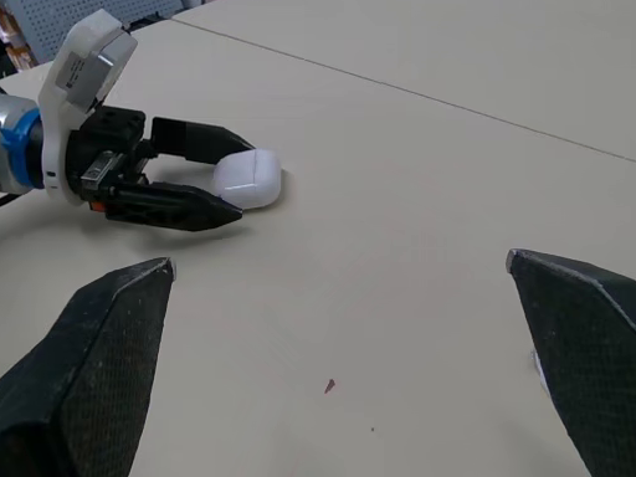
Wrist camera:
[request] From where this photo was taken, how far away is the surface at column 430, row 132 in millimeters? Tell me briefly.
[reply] The depth is 349mm.
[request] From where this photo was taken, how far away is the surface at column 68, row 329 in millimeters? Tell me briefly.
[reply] The depth is 68mm.
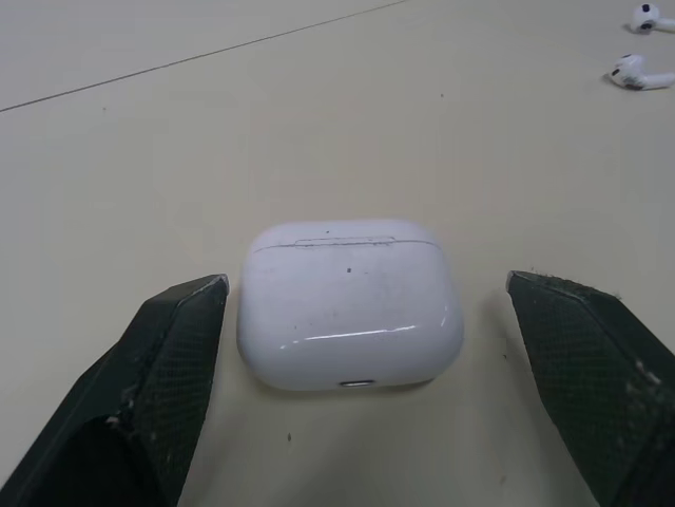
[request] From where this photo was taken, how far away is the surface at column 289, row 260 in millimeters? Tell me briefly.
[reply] The depth is 100mm.
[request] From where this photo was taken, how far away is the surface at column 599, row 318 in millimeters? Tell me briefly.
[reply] The depth is 68mm.
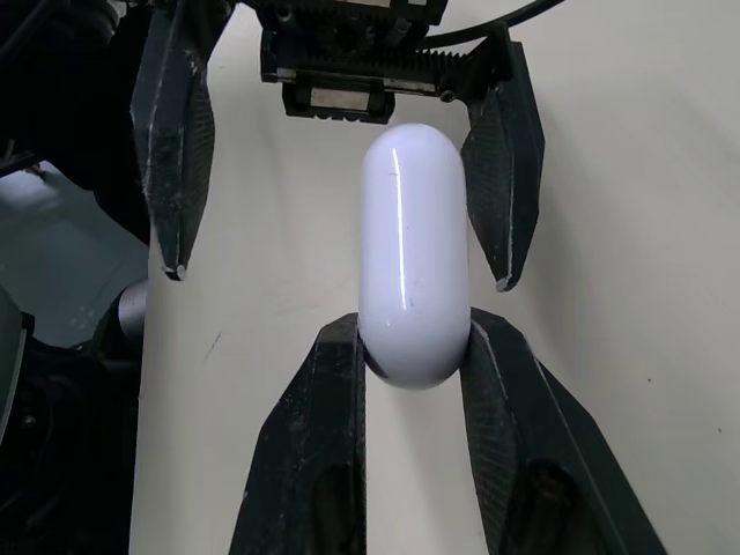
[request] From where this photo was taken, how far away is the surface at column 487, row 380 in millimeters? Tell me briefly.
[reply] The depth is 73mm.
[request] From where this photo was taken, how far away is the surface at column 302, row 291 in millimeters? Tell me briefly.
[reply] The depth is 203mm.
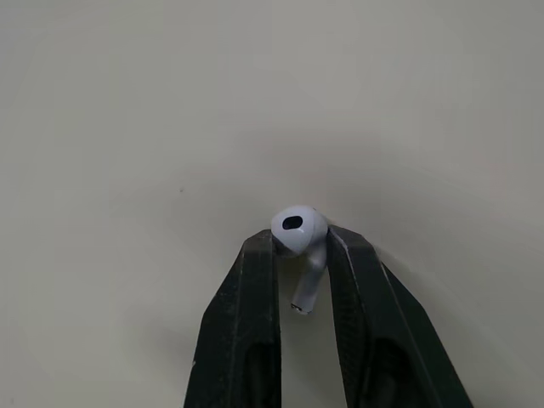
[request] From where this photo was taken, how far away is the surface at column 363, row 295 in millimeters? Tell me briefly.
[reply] The depth is 66mm.
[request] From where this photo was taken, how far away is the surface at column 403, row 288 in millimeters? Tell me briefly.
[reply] The depth is 68mm.
